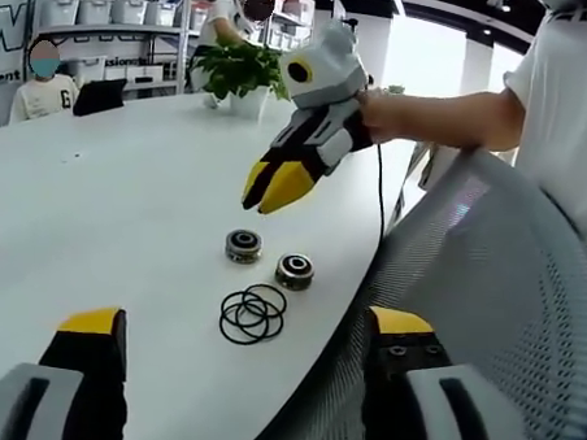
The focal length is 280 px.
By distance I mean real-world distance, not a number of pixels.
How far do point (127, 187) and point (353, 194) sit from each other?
0.41 metres

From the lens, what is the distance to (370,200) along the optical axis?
51.5 centimetres

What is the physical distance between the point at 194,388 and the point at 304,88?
28.2cm

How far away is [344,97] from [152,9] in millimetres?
2553

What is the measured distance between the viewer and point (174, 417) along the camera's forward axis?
14.6 centimetres

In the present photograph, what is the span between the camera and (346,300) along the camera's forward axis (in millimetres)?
287

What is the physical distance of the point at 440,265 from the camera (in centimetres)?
24.6

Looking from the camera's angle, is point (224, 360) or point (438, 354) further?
point (224, 360)

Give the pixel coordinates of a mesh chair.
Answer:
(468,301)

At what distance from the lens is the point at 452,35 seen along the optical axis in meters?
4.02

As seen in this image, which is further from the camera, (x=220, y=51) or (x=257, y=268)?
(x=220, y=51)

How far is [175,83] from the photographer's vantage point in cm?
227.6

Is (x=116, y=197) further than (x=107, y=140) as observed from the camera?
No

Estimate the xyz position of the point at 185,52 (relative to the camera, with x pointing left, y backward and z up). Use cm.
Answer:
(102.7, -216.4, 163.2)

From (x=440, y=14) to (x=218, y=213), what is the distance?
6.19 meters

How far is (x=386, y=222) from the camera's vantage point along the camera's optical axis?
45.0 centimetres

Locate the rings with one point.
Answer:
(249, 314)

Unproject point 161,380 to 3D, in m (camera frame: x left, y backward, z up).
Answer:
(0.094, -0.167, -0.128)

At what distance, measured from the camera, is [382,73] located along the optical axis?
4.91 meters
